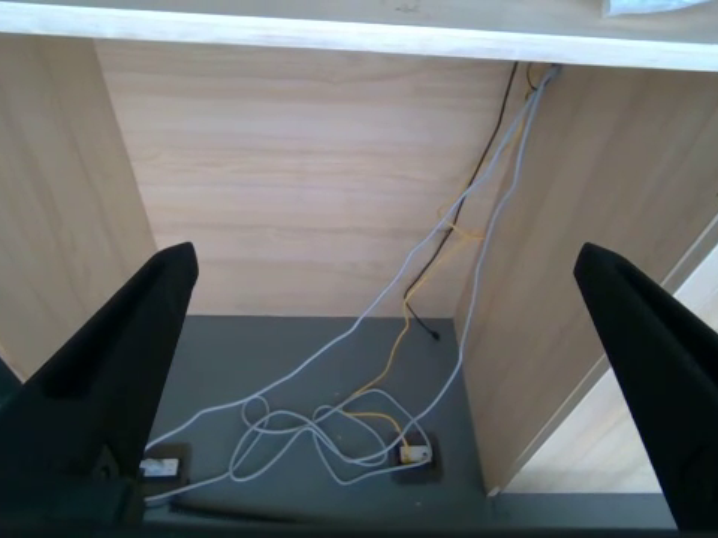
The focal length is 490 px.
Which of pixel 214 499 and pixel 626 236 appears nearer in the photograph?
pixel 626 236

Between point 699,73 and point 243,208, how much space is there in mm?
821

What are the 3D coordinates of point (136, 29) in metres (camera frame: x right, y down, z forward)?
(-0.144, -0.155, 0.331)

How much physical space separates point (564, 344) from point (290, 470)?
0.656m

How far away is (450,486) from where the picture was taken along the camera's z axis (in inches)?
43.72

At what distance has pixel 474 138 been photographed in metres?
0.982

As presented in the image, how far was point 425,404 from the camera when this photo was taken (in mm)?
1224

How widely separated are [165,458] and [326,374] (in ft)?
1.347

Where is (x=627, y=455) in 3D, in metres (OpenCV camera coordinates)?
(0.479, 0.334, 0.897)

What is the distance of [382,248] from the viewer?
1.193 meters

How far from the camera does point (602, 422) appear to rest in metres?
0.791

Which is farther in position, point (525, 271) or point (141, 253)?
point (141, 253)

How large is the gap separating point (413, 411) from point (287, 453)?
0.312m

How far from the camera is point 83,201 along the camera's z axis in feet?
2.663

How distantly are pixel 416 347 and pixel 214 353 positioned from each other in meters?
0.521

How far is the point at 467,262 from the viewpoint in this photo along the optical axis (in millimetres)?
1226

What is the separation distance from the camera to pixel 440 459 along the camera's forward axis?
1.146 meters

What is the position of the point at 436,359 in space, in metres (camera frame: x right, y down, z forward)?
(0.200, 0.242, 1.303)

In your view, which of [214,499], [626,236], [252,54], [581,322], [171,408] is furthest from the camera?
[171,408]

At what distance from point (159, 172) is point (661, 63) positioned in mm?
896

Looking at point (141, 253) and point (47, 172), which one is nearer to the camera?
point (47, 172)

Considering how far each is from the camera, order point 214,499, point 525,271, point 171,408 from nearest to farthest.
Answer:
point 525,271 < point 214,499 < point 171,408

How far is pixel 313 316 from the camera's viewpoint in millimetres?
1368
